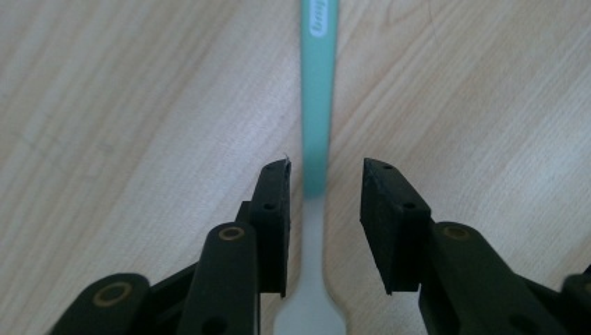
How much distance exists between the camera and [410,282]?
0.258ft

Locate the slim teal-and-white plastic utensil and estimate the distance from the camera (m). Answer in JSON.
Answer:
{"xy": [318, 105], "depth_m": 0.125}

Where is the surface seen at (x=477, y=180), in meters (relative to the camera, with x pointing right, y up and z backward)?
(0.077, -0.005, -0.127)

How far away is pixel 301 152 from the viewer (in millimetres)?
130

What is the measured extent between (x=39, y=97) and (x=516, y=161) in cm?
21.0

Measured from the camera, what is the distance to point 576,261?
0.13 m

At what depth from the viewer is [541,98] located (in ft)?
0.40

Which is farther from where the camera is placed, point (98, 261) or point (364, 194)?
point (98, 261)

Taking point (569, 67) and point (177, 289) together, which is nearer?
point (177, 289)

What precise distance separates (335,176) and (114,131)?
0.327ft

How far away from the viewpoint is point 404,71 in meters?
0.12

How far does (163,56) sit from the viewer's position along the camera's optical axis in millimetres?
131

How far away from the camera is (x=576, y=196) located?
12.5cm

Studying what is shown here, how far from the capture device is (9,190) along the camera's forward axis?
0.458ft

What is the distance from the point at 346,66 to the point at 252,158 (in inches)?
2.19

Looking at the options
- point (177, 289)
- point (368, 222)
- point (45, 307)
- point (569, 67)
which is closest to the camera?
point (177, 289)

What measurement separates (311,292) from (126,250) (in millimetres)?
87

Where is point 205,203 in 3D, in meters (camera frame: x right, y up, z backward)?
(-0.040, -0.016, -0.134)
